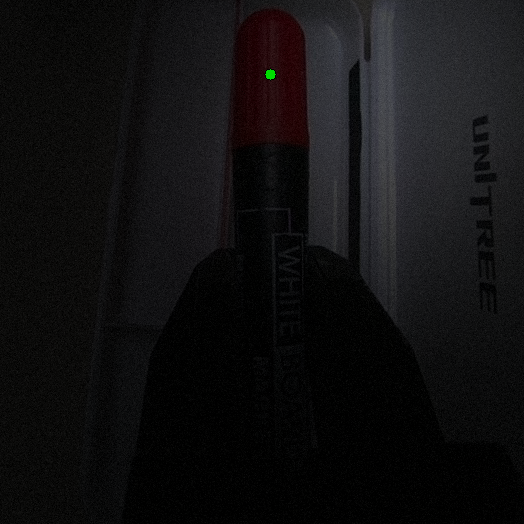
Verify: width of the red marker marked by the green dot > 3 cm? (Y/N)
N
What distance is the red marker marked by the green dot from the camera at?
10.7 cm
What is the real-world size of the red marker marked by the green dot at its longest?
9.6 cm
